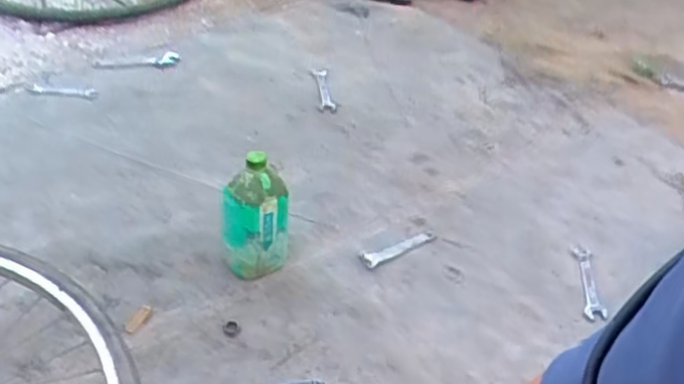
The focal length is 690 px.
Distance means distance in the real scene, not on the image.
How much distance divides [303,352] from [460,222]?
0.40 m

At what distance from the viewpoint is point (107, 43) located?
5.935 feet

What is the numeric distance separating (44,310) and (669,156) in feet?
3.67

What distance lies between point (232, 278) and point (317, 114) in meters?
0.54

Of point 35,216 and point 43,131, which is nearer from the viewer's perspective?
point 35,216

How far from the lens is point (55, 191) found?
124.3cm

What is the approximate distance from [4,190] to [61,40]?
70.0 centimetres

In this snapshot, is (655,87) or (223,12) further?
(223,12)

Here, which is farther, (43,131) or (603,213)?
(43,131)

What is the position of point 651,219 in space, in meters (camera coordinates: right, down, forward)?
(0.547, 0.049, 1.215)

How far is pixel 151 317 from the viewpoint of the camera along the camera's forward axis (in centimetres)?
104.3

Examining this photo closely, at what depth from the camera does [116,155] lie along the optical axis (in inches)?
52.15

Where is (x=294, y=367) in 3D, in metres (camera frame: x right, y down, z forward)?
(-0.070, 0.257, 1.005)

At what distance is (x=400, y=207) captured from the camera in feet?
4.07

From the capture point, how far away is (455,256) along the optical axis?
115.2cm

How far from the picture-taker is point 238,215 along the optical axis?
40.56 inches

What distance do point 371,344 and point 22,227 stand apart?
2.045 ft

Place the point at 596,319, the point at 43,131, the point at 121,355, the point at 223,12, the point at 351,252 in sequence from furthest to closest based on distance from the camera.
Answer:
the point at 223,12 → the point at 43,131 → the point at 351,252 → the point at 596,319 → the point at 121,355

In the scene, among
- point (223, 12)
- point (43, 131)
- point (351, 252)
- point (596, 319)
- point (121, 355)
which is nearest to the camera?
point (121, 355)

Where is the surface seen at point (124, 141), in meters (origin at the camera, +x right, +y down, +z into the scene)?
(-0.430, -0.100, 1.356)

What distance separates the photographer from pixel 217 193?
1262mm

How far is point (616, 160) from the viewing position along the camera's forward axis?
4.005 ft

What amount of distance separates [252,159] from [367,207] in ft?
1.02
